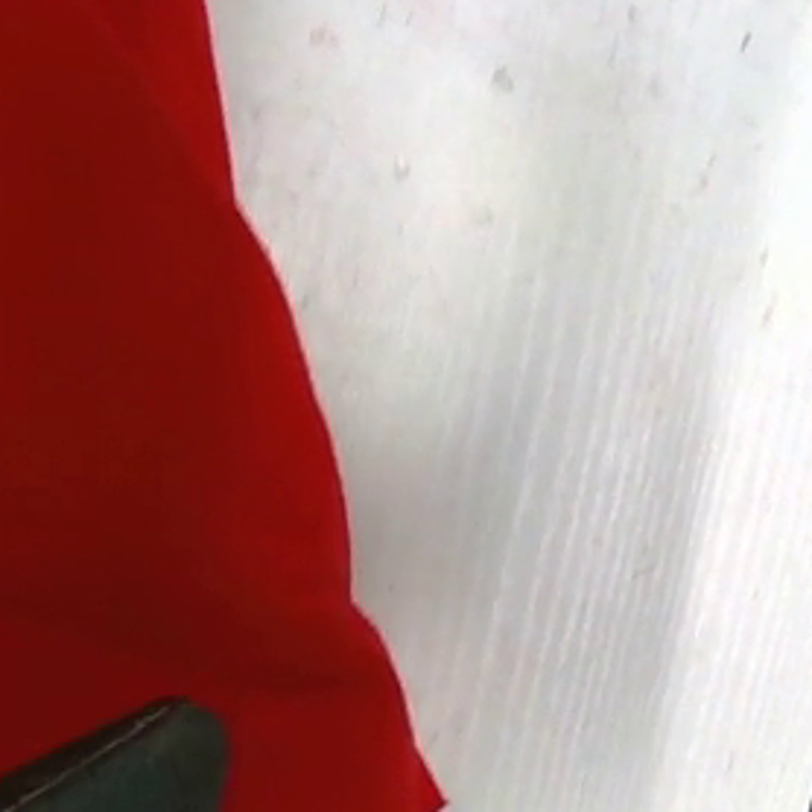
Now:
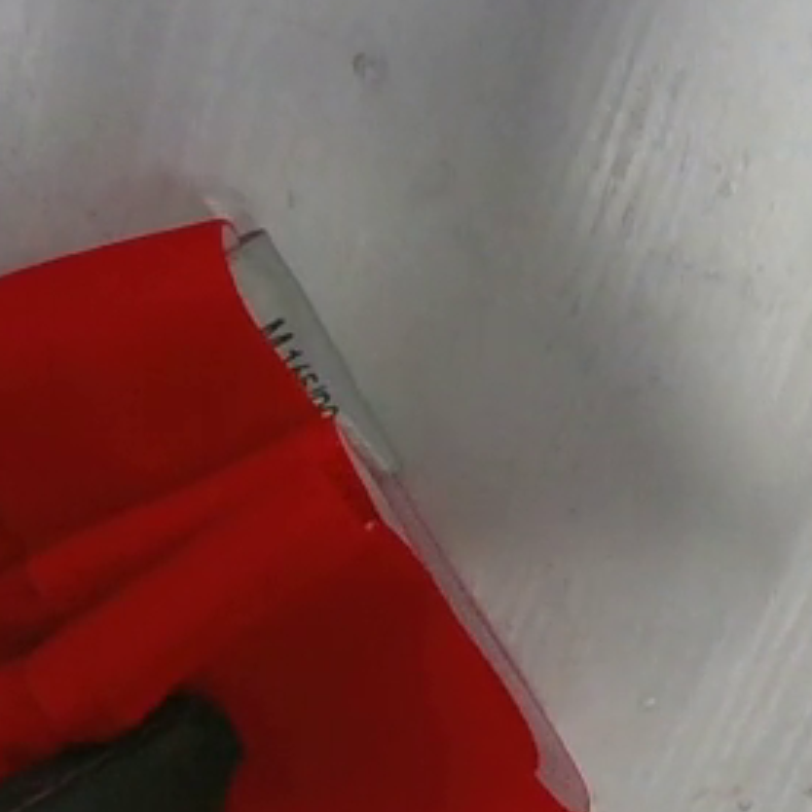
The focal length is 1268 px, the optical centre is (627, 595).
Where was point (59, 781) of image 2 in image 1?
on the gripper
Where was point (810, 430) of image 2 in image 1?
out of view
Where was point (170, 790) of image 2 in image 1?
on the gripper
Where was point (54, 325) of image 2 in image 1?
out of view
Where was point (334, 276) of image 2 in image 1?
out of view
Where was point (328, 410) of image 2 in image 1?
out of view
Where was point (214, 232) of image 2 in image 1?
out of view
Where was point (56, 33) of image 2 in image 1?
out of view
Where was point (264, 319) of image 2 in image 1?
out of view
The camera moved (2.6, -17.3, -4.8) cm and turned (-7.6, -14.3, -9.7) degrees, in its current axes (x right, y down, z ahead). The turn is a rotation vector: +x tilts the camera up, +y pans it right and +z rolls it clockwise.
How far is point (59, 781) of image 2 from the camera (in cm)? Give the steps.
In image 1: it moves with the camera, so can't triangulate
Depth by eye ≈ 11.4 cm
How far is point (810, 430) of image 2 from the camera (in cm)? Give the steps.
In image 1: out of view, so can't triangulate
Depth by eye ≈ 16.9 cm
